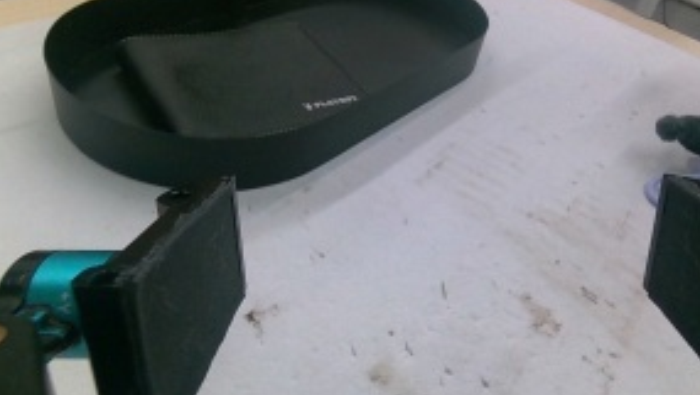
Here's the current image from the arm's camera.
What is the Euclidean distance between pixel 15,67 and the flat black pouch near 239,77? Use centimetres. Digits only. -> 11.7
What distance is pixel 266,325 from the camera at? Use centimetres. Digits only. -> 19.7
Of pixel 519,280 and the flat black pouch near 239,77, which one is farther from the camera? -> flat black pouch near 239,77
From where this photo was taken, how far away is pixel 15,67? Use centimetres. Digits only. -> 29.4
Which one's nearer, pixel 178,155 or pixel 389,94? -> pixel 178,155
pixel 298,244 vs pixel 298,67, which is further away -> pixel 298,67
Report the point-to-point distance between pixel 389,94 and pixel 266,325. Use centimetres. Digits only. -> 14.8
